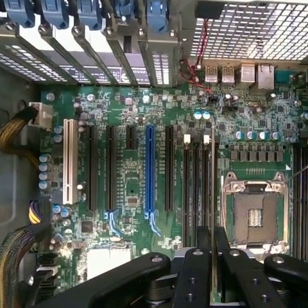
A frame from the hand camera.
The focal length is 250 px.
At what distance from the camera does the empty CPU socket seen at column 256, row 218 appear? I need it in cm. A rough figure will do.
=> 28cm
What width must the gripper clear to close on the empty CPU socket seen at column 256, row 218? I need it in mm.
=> 47mm
